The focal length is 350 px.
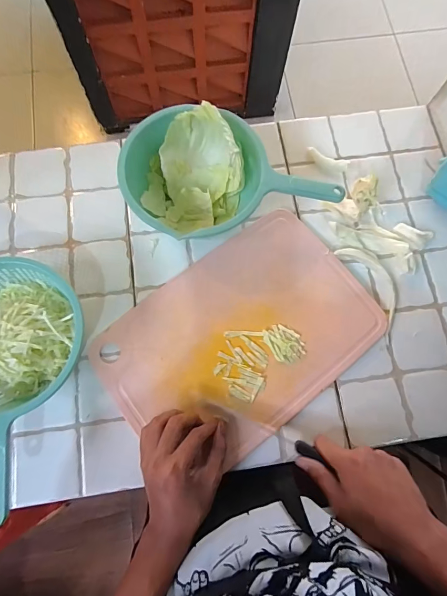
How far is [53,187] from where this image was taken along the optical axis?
0.534m

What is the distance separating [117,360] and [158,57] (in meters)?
1.310

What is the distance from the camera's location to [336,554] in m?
0.327

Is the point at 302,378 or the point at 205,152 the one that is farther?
the point at 205,152

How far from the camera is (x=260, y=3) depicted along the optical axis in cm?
116.7

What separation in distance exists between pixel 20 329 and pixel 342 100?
202.4cm

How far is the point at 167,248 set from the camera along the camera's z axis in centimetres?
50.4

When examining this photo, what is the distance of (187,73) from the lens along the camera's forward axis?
1403mm

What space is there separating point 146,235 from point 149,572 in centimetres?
40.3

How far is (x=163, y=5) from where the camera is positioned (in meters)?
1.132

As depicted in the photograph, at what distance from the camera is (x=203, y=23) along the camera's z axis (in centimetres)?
121.4

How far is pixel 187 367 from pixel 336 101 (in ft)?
6.361

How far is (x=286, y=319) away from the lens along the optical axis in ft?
1.556

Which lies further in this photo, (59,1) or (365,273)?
(59,1)

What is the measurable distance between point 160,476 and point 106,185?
422mm

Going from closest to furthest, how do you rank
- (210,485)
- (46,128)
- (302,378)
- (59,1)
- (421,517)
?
(421,517) → (210,485) → (302,378) → (59,1) → (46,128)

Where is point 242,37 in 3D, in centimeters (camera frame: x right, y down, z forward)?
(6.8, -95.1, 128.1)

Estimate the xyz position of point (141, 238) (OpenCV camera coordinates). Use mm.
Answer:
(-119, -86, 510)

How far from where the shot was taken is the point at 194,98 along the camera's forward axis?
58.65 inches

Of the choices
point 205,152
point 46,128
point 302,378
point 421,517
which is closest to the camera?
point 421,517

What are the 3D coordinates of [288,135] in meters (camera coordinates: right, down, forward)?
(0.104, -0.259, 0.561)

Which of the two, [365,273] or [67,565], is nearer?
[365,273]

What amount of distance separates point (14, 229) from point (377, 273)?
0.524m
